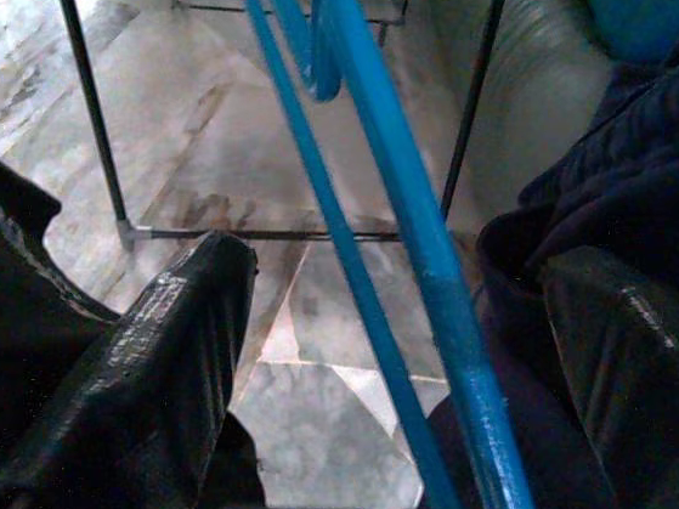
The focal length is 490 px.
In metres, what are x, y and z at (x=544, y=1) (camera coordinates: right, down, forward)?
(0.261, -0.322, 0.615)

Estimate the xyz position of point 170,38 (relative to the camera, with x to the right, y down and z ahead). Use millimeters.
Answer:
(-352, -451, 1030)

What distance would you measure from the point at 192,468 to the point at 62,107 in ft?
3.380

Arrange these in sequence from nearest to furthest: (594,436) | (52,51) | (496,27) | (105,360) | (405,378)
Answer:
(105,360) < (594,436) < (405,378) < (496,27) < (52,51)

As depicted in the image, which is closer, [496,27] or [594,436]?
[594,436]

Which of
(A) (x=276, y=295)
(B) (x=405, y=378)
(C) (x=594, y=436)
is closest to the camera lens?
(C) (x=594, y=436)

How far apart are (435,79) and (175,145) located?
543mm

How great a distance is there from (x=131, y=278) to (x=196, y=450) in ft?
2.525

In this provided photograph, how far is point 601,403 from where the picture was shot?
81mm

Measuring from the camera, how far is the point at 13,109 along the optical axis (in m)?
0.913

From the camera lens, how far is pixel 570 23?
583mm

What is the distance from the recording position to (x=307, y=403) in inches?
28.06

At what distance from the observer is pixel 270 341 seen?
29.61 inches

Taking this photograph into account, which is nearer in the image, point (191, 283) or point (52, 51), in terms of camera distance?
point (191, 283)

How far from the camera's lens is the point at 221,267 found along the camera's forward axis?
8.4 cm

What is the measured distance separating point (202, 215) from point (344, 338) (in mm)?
322

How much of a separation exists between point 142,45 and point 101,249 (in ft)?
1.547

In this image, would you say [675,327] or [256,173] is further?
[256,173]

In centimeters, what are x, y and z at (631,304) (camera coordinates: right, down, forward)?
(4.4, 0.7, 7.2)

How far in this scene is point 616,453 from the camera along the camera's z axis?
3.05 inches

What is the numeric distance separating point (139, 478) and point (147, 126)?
0.957m

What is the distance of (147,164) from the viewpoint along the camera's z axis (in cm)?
88.4

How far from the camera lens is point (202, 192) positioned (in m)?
0.868
